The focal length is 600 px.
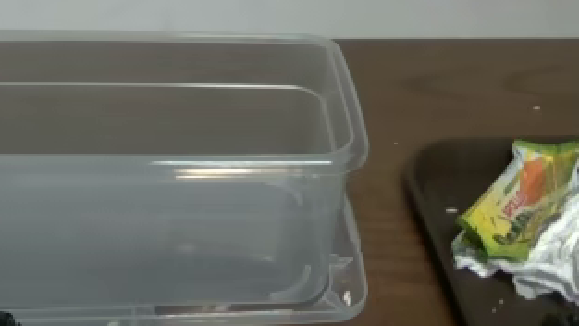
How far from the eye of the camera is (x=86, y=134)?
1.282 ft

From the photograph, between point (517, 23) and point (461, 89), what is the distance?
15.0 cm

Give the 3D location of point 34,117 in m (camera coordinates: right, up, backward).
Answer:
(-0.164, 0.029, -0.381)

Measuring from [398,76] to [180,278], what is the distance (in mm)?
320

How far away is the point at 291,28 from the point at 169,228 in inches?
14.38

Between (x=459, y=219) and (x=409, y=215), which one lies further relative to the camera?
(x=409, y=215)

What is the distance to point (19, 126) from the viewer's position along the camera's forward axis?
15.15 inches

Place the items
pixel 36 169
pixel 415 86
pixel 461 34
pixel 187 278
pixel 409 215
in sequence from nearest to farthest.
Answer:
pixel 36 169 < pixel 187 278 < pixel 409 215 < pixel 415 86 < pixel 461 34

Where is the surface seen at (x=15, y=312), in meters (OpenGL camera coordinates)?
(-0.137, -0.074, -0.301)

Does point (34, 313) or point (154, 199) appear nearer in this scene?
point (154, 199)

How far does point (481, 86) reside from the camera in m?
0.533

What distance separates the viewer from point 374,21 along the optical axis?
0.605m

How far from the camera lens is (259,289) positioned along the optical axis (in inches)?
12.23

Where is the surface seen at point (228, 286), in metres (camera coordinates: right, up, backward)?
(-0.031, -0.062, -0.307)

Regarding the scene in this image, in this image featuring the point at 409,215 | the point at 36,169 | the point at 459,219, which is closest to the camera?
the point at 36,169

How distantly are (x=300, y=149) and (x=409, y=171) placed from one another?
0.074 meters

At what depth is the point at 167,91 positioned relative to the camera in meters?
0.375

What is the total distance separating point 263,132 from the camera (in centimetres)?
39.1

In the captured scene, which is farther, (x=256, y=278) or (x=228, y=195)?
(x=256, y=278)

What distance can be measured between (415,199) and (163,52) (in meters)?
0.178

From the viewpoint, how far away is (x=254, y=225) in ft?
0.924

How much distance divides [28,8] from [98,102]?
0.817 ft

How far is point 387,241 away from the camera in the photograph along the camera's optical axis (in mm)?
360
